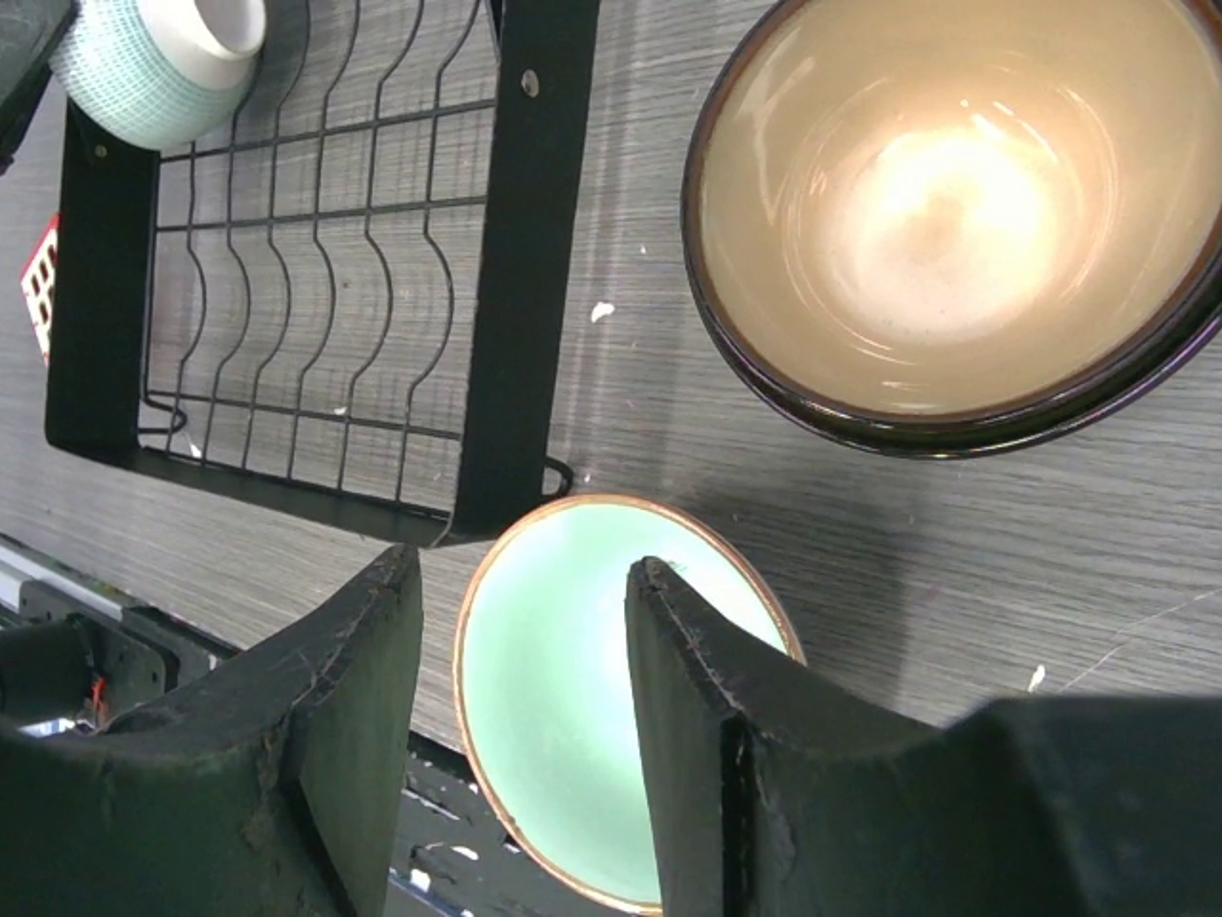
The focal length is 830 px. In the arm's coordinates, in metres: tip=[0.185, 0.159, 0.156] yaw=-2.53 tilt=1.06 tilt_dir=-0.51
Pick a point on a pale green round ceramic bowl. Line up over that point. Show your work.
Pale green round ceramic bowl: at (539, 660)
Where the gripper would land: (722, 545)
Offset right in the image ≈ -0.075 m
Offset up in the image ≈ -0.042 m
Image right, in the arm's axes = (cos(yaw), sin(yaw)) = (cos(-2.53), sin(-2.53)) = (-0.819, -0.574)
Image up, in the arm's axes = (-sin(yaw), cos(yaw)) = (0.574, -0.819)
Move = offset right × image right + offset up × image up = -0.075 × (-0.819, -0.574) + (-0.042) × (0.574, -0.819) = (0.037, 0.077) m
Goal = tip + move = (0.185, 0.159) + (0.037, 0.077) = (0.222, 0.236) m
Distance to move = √(0.037² + 0.077²) = 0.085 m
Lined up already (within 0.02 m)? 0.085 ≥ 0.02, so no
